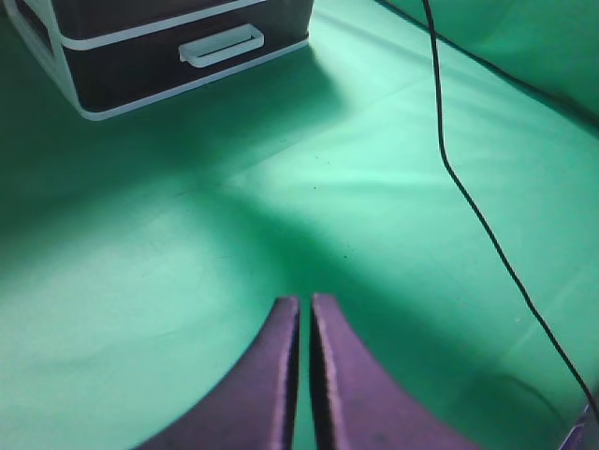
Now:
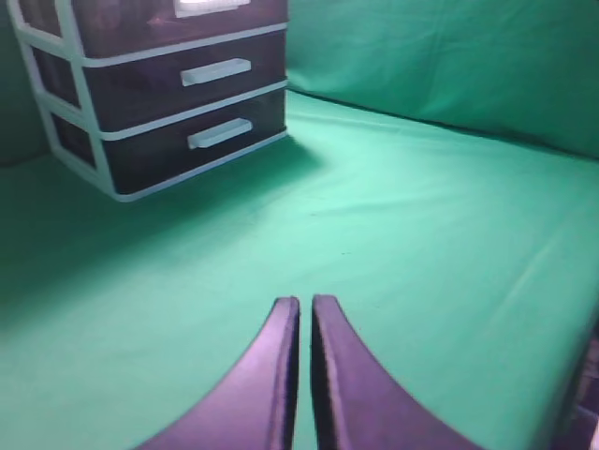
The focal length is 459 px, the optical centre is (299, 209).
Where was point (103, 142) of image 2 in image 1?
[64, 49]
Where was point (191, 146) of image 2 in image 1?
[182, 58]
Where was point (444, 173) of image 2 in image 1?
[481, 151]
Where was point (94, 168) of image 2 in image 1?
[56, 64]
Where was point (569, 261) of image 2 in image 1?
[588, 317]
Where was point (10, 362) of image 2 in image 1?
out of view
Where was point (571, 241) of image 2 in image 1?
[597, 287]
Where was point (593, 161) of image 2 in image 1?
out of view
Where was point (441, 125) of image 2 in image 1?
[495, 68]
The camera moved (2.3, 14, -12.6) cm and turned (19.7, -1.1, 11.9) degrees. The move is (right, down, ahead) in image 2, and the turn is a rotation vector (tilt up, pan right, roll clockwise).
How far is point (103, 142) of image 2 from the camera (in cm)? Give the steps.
In image 1: (64, 49)
Lens distortion: small
Corrected for the turn = (64, 49) rotated by (-19.7, 1.1, -11.9) degrees = (73, 260)
Shift in y = 260 - 142 = 118 px
Pixels from centre = 260 - 209 = 51 px
Depth = (focal length * move down - pixels from centre * move ahead) / shift = (459 * 14 - 51 * (-12.6)) / 118 = (6426 - (-642.6)) / 118 = 7068.6 / 118 = 59.9 cm
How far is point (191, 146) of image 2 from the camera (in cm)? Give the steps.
In image 1: (182, 58)
Lens distortion: small
Corrected for the turn = (182, 58) rotated by (-19.7, 1.1, -11.9) degrees = (185, 245)
Shift in y = 245 - 146 = 99 px
Pixels from centre = 245 - 209 = 36 px
Depth = (focal length * move down - pixels from centre * move ahead) / shift = (459 * 14 - 36 * (-12.6)) / 99 = (6426 - (-453.6)) / 99 = 6879.6 / 99 = 69.5 cm
